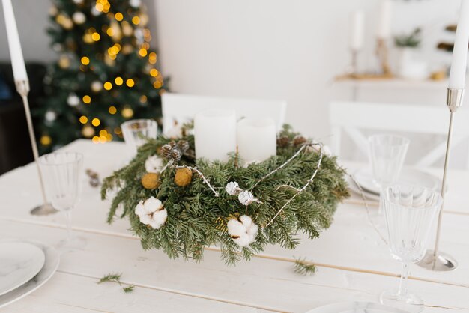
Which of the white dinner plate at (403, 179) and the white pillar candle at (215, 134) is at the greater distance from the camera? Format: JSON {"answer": "white dinner plate"}
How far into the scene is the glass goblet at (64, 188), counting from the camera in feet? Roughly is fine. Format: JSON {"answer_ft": 4}
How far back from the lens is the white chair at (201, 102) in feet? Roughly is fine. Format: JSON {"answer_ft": 6}
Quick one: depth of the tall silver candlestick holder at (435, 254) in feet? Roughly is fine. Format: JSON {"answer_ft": 4}
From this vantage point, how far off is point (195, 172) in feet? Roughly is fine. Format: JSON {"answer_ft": 4}
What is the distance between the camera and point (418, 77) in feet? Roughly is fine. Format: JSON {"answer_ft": 8}
